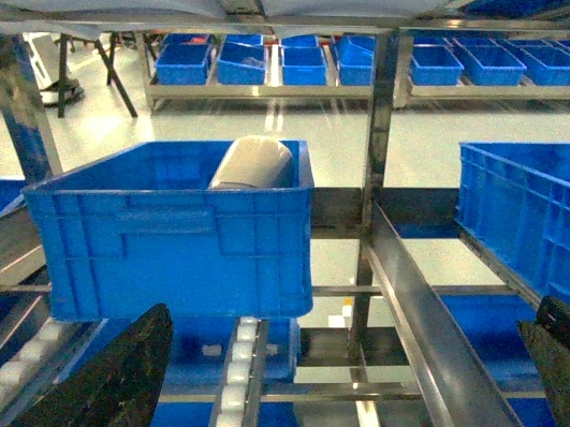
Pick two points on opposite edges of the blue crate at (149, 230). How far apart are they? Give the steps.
Physical size ≈ 30.0 cm
Edges: (38, 232), (310, 228)
Apparent size = sqrt((310 - 38)^2 + (232 - 228)^2) = 272 px
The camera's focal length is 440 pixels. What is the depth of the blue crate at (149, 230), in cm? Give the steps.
Distance = focal length * physical size / apparent size = 440 * 30.0 / 272 = 48.5 cm
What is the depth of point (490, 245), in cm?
77.4
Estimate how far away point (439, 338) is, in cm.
47.4
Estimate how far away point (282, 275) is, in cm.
50.9
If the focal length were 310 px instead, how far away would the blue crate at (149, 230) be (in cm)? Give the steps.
Distance = focal length * physical size / apparent size = 310 * 30.0 / 272 = 34.2 cm
